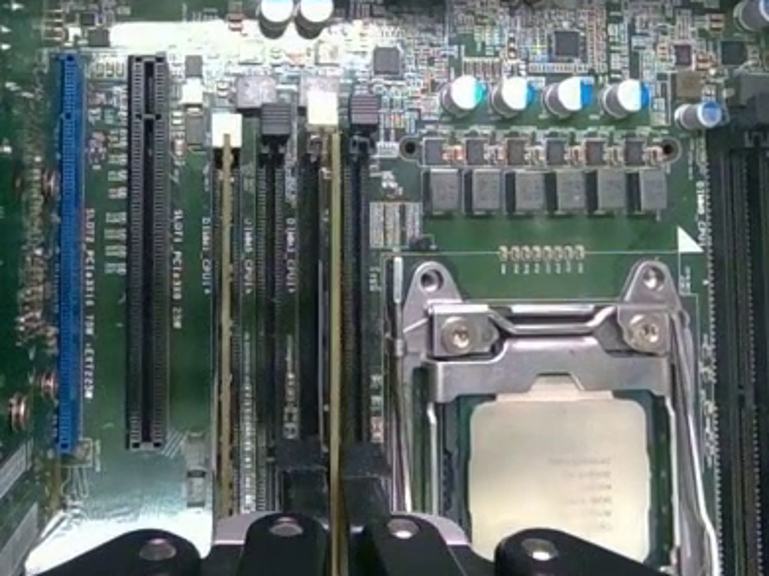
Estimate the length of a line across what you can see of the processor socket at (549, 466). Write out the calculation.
Actual span: about 4.3 cm
Opposite edges: (468, 466), (649, 468)
Span in the image = sqrt((649 - 468)^2 + (468 - 466)^2) = 181 px
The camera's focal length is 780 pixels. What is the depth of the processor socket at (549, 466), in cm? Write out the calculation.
Distance from the camera = focal length * actual span / span in the image = 780 * 4.3 / 181 = 18.5 cm
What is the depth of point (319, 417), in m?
0.18
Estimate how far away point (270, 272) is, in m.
0.18
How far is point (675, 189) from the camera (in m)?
0.20
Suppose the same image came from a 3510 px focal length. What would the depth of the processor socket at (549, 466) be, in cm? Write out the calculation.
Distance from the camera = focal length * actual span / span in the image = 3510 * 4.3 / 181 = 83.4 cm
